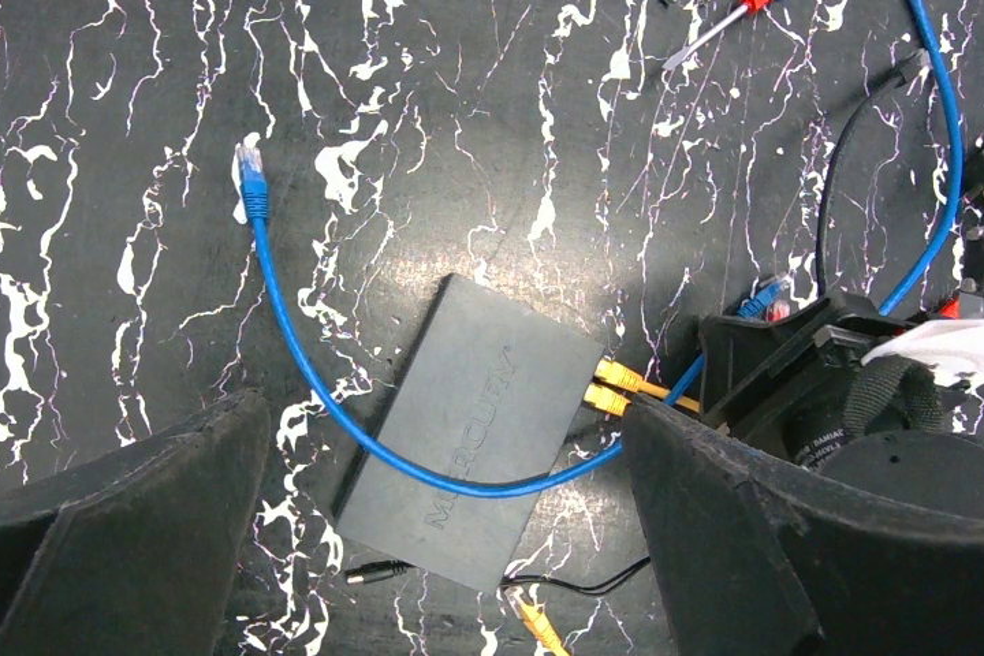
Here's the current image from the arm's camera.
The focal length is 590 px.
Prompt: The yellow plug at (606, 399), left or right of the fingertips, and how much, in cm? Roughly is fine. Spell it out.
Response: Nine centimetres right

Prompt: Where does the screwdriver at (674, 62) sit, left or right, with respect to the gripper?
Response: Right

